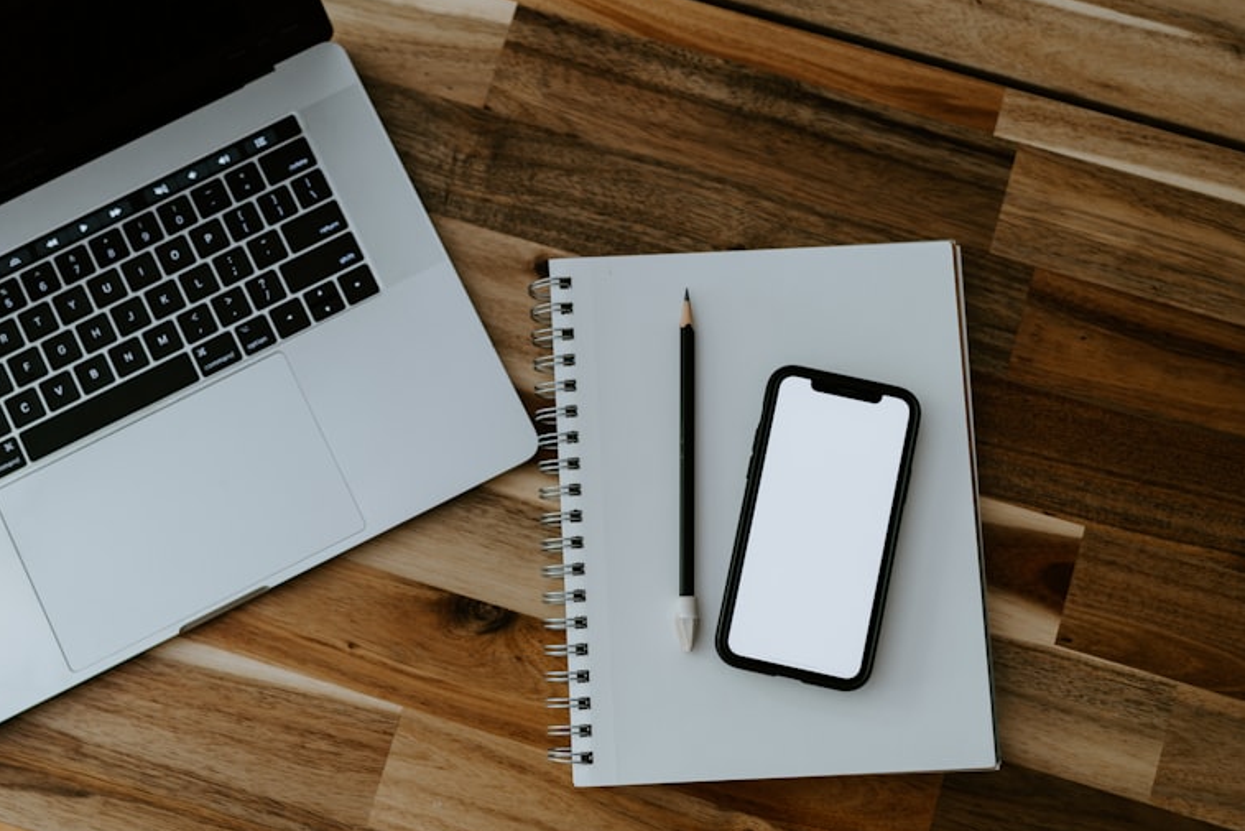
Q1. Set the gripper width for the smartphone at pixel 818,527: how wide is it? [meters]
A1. 0.073 m

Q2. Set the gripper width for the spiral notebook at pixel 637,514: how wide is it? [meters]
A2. 0.206 m

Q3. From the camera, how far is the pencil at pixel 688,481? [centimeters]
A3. 70.8 cm

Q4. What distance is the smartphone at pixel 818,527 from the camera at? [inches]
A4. 27.7 in

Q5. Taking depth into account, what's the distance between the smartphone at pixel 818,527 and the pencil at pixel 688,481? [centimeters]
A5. 6.5 cm

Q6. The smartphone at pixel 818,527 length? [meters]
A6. 0.145 m

